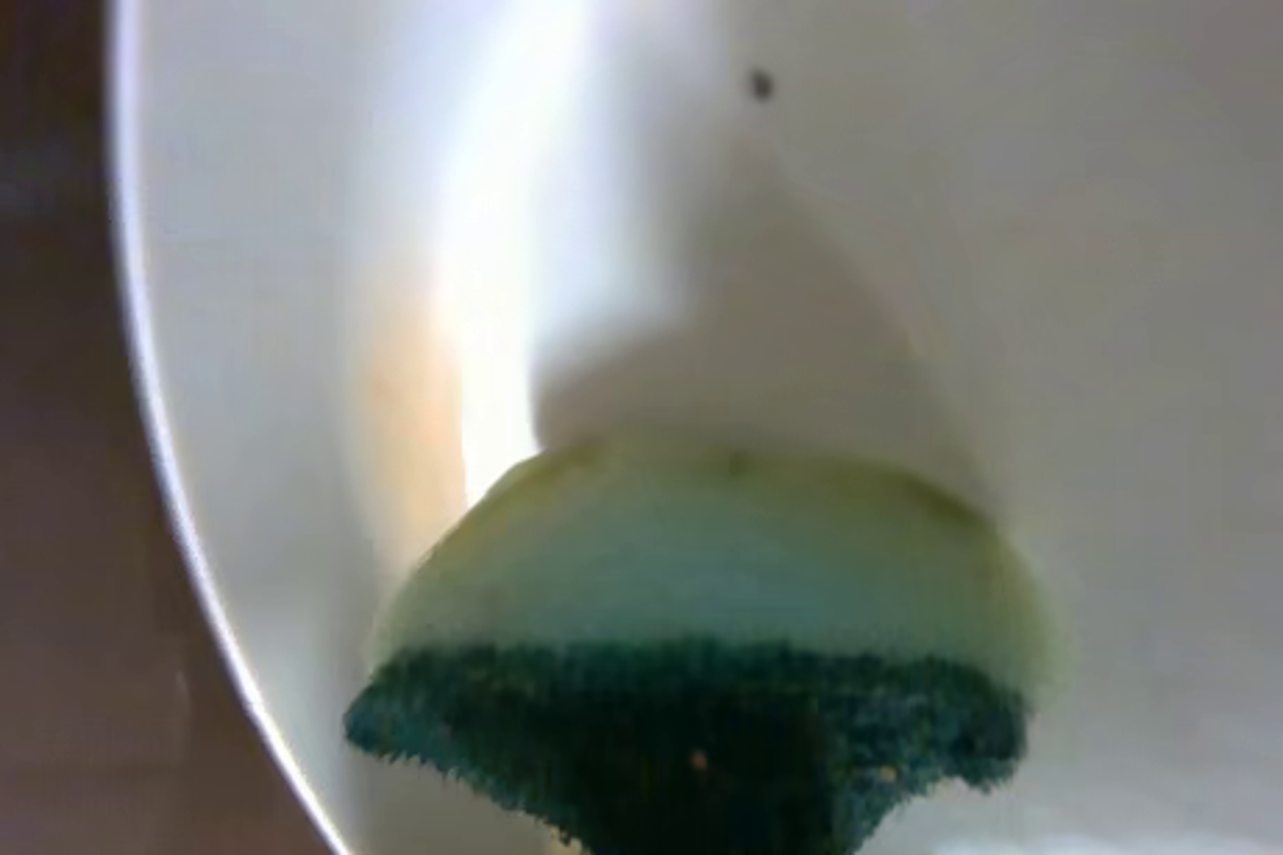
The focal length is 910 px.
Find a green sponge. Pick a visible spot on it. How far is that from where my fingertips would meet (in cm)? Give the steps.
Where the fingertips would meet: pixel (722, 823), depth: about 9.5 cm
Green sponge: pixel (708, 641), depth: about 7.4 cm
Ahead = object depth - fingertip depth = 7.4 - 9.5 = -2.1 cm
Right of the fingertips: about -0.1 cm
Down from the fingertips: about -2.2 cm
Distance = sqrt(ahead^2 + right^2 + down^2) = sqrt((-2.1)^2 + (-0.1)^2 + (-2.2)^2) = 3.0 cm
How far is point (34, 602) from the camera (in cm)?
9.5
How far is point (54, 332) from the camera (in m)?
0.083
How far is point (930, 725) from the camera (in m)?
0.076
